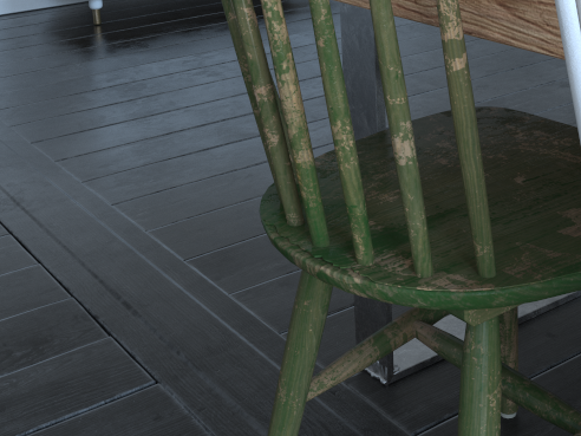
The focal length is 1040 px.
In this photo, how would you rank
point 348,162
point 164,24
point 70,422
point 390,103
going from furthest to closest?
point 164,24 > point 70,422 > point 348,162 > point 390,103

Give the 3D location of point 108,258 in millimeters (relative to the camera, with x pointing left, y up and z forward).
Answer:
(337, -68, 2043)

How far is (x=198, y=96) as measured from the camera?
3.00 m

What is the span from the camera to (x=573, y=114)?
2.63 meters

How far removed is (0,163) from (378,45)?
1.93 meters

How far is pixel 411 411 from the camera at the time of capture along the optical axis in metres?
1.52

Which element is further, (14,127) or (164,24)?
(164,24)

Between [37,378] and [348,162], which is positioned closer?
[348,162]

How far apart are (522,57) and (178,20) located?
141 cm

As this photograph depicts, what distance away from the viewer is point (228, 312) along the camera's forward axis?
182 cm

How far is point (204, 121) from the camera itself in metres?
2.78

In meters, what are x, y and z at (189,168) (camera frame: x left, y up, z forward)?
(0.23, 0.12, 2.47)

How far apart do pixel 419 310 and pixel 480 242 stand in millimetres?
420

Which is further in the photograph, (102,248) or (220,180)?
(220,180)

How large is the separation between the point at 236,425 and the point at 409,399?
242 mm

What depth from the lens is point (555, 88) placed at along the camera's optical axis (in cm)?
284

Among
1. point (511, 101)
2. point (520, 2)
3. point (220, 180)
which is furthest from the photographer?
point (511, 101)

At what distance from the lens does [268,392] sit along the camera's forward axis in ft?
5.20

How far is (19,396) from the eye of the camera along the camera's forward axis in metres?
1.65

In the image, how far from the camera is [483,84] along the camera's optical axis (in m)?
2.92

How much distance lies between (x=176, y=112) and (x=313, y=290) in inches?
70.4

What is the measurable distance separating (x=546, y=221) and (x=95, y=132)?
75.9 inches

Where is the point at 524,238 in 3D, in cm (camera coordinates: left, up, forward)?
(-21, -2, 96)
